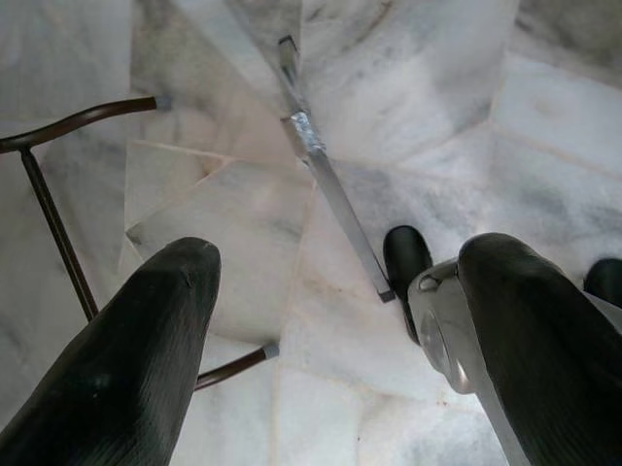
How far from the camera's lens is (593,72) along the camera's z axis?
1.905 feet

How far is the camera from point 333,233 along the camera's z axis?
0.626 m

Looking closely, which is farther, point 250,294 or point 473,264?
point 250,294

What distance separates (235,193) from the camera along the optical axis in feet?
2.130

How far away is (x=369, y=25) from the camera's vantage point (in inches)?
24.35

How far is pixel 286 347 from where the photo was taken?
63.7cm

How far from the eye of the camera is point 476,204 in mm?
600

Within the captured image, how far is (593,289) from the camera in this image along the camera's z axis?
575mm

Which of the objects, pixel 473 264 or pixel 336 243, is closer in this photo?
pixel 473 264

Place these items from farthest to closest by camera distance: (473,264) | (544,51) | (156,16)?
1. (156,16)
2. (544,51)
3. (473,264)

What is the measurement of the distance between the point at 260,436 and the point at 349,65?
617 mm

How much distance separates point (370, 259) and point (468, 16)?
40.3 centimetres

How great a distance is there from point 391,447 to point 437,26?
0.659m

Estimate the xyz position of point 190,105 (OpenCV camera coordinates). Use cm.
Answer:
(-21.2, -21.4, 66.1)

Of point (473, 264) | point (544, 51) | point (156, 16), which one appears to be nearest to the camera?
point (473, 264)

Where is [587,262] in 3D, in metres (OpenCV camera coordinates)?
(0.400, 0.045, 0.583)

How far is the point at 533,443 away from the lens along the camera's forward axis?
0.069m

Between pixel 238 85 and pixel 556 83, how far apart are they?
48.9 centimetres

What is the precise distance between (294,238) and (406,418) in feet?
1.088

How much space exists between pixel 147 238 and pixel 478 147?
0.561 m

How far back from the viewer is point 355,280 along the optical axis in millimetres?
621

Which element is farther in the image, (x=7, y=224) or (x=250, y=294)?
(x=7, y=224)

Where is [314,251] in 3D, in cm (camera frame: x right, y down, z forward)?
(-0.4, 3.1, 63.0)
